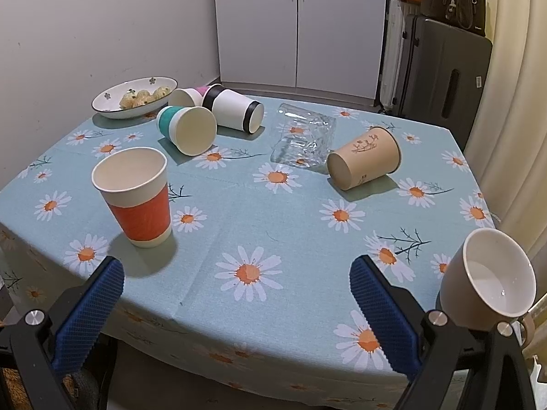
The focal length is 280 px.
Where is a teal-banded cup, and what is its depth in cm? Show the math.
Position in the image: (191, 129)
Edges: (159, 130), (216, 132)
Span in pixels = sqrt((216 - 159)**2 + (132 - 130)**2) = 57 px
True span ~ 9.1 cm
Depth = focal length * true span / span in pixels = 280 * 9.1 / 57 = 44.7 cm
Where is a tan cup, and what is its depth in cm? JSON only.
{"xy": [371, 156], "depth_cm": 32.0}
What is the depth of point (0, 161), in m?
0.570
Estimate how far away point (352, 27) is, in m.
1.288
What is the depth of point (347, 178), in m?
0.327
